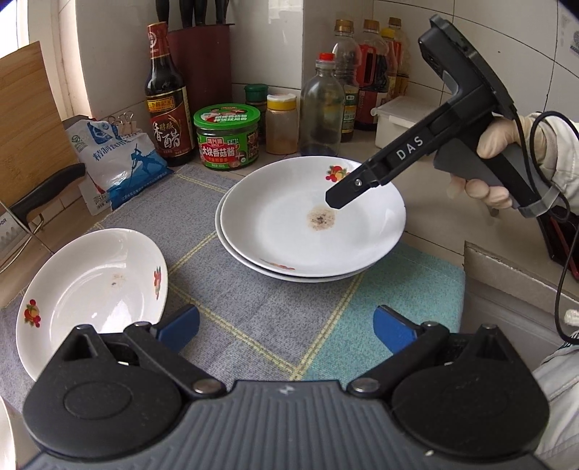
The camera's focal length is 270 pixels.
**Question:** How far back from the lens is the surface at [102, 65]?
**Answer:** The surface at [102, 65] lies at roughly 0.291 m from the camera.

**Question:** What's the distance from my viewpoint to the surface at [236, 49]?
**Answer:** The camera sees the surface at [236, 49] at a depth of 0.400 m.

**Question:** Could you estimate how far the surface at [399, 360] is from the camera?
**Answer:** The surface at [399, 360] is at a depth of 0.069 m.

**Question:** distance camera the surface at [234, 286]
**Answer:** From the lens, the surface at [234, 286] is about 0.241 m away.

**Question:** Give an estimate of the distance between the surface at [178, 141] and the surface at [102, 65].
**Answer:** A straight line from the surface at [178, 141] to the surface at [102, 65] would be 0.204 m long.

